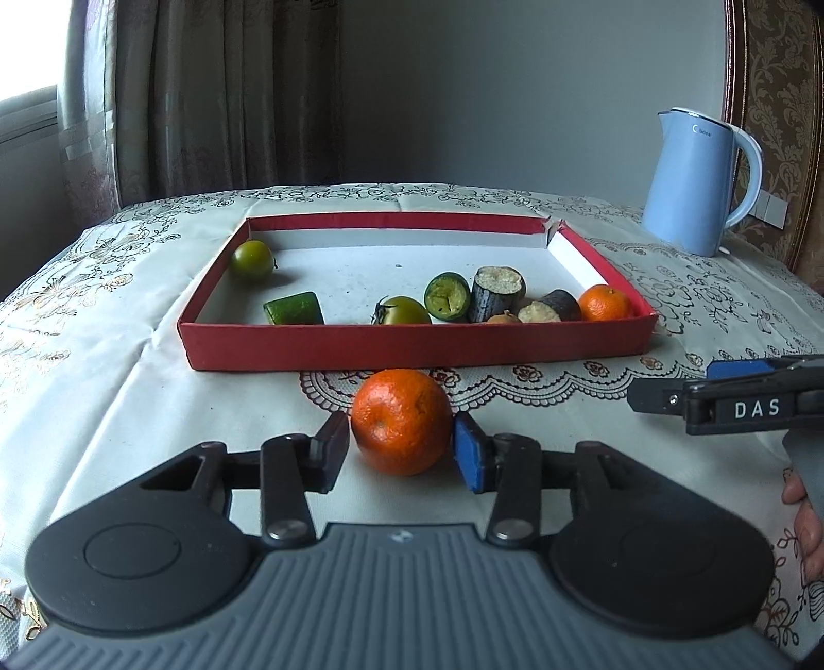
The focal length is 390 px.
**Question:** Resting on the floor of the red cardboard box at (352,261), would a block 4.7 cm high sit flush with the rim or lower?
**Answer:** No.

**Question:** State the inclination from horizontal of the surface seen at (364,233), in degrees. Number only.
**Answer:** 69

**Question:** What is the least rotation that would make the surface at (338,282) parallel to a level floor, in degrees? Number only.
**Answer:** 1

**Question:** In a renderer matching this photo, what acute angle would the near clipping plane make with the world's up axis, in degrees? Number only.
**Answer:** 35

